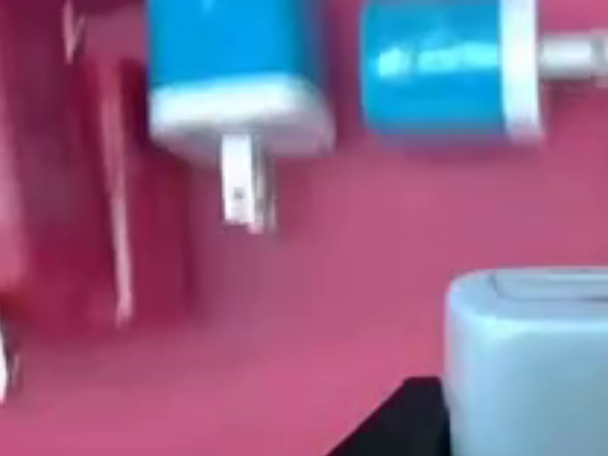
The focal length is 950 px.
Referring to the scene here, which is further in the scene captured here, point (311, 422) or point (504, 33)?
point (311, 422)

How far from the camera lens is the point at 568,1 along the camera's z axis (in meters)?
0.203

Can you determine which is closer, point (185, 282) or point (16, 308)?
point (16, 308)

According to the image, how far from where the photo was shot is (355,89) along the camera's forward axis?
0.215 m

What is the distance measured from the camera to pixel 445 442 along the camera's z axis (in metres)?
0.088

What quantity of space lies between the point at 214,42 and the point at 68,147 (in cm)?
3.4

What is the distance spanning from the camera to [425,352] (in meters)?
0.203

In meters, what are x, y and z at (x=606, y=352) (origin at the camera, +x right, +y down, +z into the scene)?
(0.026, 0.011, 0.077)

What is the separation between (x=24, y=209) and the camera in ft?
0.577

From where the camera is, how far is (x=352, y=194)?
213 millimetres

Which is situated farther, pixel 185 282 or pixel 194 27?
pixel 185 282

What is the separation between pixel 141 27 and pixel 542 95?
0.319ft

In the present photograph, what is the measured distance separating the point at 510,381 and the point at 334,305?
0.132 meters

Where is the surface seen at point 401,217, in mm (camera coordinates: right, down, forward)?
(22, -2, 208)

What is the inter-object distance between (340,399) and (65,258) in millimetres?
64

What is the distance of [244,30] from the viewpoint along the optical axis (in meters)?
0.192

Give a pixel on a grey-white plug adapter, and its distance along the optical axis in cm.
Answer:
[603, 442], 7.7 cm

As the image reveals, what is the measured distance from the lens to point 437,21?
18.6 cm
